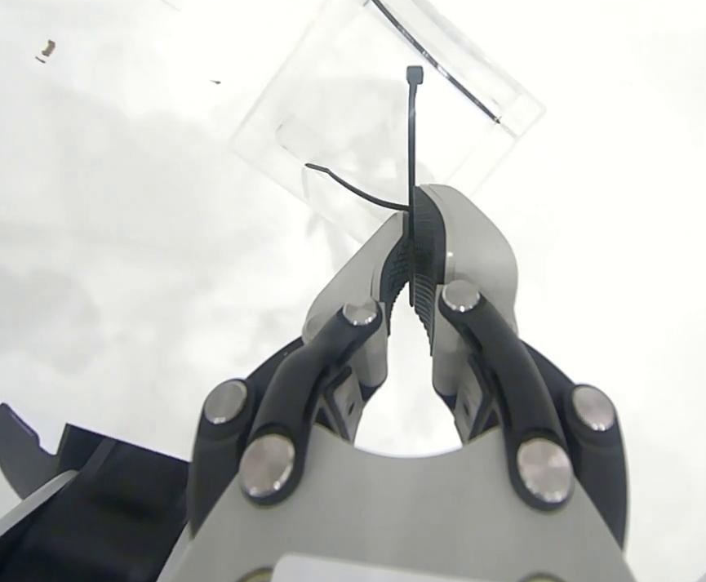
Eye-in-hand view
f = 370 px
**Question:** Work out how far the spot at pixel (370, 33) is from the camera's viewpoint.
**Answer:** About 0.150 metres.

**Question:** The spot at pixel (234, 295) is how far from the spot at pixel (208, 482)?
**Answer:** About 0.160 metres.

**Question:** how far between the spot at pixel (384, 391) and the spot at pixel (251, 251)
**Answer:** About 0.118 metres.

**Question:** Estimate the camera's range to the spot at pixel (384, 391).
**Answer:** About 0.247 metres.

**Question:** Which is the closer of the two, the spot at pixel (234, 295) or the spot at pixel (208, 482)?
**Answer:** The spot at pixel (208, 482).

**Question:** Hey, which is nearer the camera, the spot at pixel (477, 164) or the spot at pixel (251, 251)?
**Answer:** The spot at pixel (477, 164).

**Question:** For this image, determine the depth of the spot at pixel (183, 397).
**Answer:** About 0.262 metres.

